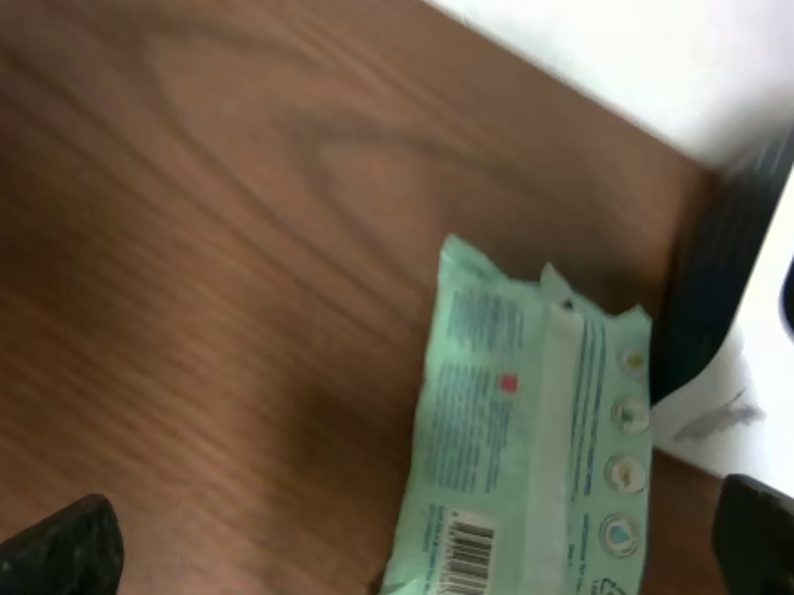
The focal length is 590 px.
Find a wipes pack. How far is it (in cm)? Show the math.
Pixel: (537, 583)
Opposite edges: (414, 441), (648, 492)
Apparent span = √((648 − 414)² + (492 − 441)²) = 239 px
Actual span ≈ 8.2 cm
Distance from the camera = focal length × actual span / apparent span = 590 × 8.2 / 239 = 20.2 cm
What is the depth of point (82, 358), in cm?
19.0
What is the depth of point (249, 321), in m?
0.205
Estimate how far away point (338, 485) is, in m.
0.193
